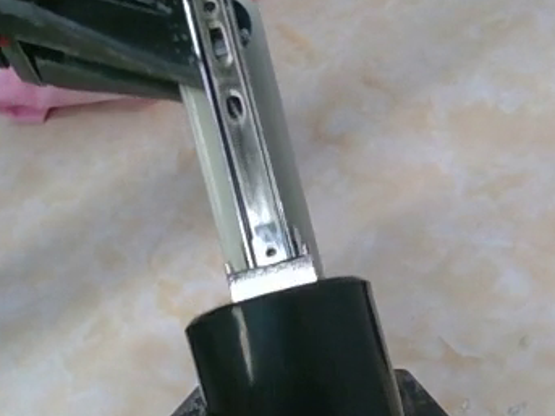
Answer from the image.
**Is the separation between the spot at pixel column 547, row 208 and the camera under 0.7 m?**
Yes

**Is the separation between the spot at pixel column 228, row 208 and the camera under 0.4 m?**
Yes

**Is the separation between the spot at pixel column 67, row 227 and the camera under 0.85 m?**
Yes

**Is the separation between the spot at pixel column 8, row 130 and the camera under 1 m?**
Yes

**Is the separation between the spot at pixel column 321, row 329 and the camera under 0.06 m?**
No

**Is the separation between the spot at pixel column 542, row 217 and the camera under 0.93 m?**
Yes

